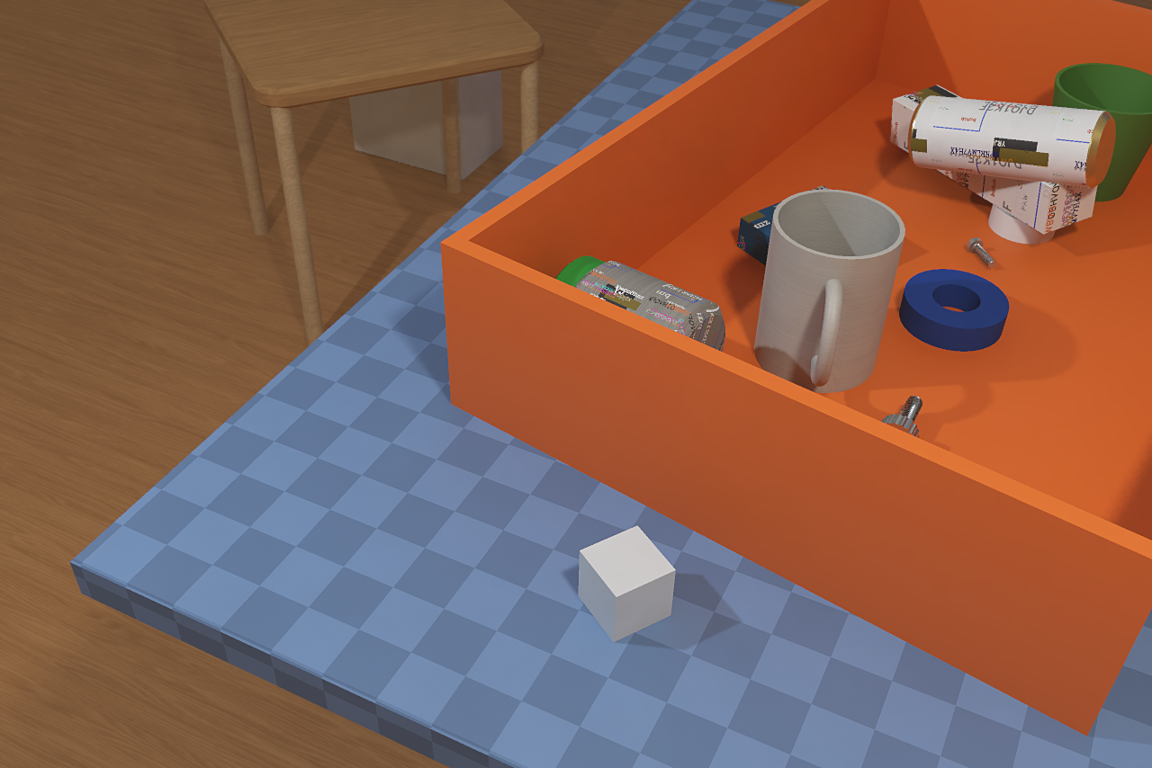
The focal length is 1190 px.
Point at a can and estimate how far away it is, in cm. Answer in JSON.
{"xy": [1012, 140], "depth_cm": 83.5}
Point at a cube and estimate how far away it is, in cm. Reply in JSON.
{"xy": [625, 583], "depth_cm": 59.1}
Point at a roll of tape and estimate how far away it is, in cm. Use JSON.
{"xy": [951, 324], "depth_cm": 78.4}
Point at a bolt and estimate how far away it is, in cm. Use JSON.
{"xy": [980, 251], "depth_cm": 87.3}
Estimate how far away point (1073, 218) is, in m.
0.87
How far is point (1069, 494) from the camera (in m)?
0.69
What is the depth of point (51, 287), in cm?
205.9
